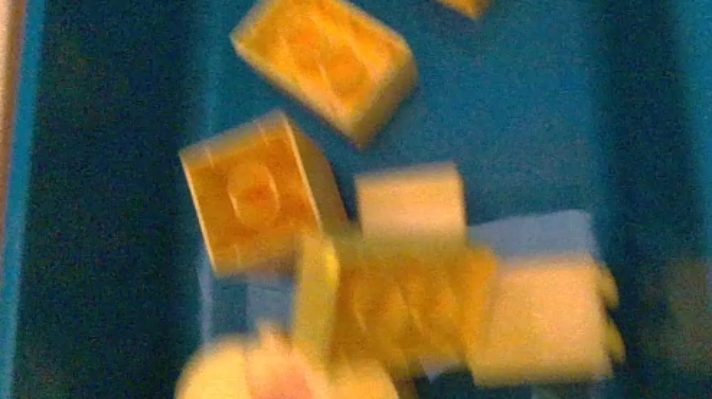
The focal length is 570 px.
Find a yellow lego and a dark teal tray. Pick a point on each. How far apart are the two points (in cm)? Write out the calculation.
Yellow lego: at (306, 38), depth ≈ 17.4 cm
Dark teal tray: at (584, 98), depth ≈ 18.0 cm
Difference across the image ≈ 9.0 cm
Depth difference = 18.0 - 17.4 = 0.6 cm
Straight-line distance = sqrt(difference across the image^2 + depth difference^2) = sqrt(9.0^2 + 0.6^2) = 9.0 cm
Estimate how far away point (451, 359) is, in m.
0.153
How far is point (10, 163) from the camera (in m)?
0.135
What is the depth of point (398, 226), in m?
0.166
